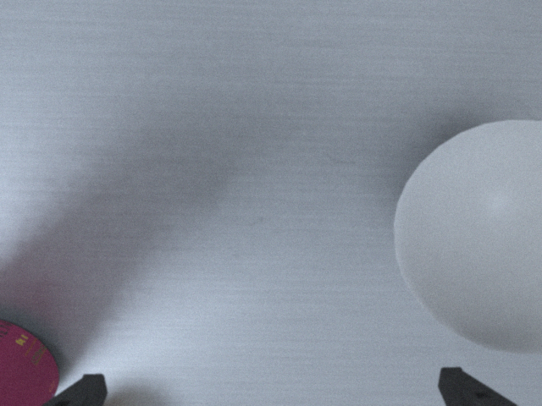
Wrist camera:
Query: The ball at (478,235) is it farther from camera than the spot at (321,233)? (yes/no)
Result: no
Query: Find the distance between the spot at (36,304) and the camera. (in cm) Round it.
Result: 18
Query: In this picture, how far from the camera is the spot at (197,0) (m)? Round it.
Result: 0.14
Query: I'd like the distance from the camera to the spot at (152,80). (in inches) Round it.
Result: 6
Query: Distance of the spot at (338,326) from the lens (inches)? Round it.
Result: 8
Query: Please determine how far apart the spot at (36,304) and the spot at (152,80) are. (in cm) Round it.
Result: 10
